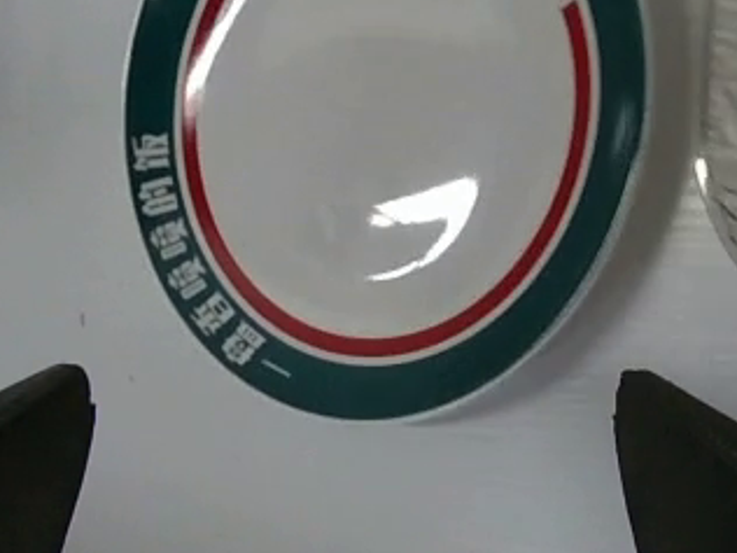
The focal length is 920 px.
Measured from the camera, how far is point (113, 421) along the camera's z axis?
34.1 cm

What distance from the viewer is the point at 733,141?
21.1 cm

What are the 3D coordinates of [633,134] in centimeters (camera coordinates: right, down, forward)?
(6.2, -3.3, 21.3)

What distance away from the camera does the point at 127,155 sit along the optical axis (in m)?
0.304

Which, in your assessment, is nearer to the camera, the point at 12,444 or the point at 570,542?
the point at 12,444

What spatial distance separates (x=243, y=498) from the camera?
305mm

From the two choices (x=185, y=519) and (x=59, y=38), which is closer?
(x=185, y=519)

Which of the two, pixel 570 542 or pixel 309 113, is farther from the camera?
pixel 309 113

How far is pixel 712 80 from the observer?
0.213 m

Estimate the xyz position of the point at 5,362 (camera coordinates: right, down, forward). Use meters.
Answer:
(-0.149, 0.036, 0.378)

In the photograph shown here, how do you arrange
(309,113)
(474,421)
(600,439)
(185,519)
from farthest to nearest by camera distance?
1. (185,519)
2. (309,113)
3. (474,421)
4. (600,439)

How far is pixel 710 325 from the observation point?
0.217 m

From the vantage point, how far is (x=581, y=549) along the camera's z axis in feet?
0.780

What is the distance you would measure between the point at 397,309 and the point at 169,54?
11.5 centimetres

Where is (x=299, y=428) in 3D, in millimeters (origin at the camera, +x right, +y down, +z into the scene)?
(-22, 48, 290)

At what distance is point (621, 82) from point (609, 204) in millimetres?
29

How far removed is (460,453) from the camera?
257mm

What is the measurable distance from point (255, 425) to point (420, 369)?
7.6 centimetres

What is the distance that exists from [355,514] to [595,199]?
123mm

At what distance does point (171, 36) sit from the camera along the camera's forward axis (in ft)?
0.978

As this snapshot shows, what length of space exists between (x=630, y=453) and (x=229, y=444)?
0.625 ft

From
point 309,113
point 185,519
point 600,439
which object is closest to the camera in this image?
point 600,439

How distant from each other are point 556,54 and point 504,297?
6.3 centimetres
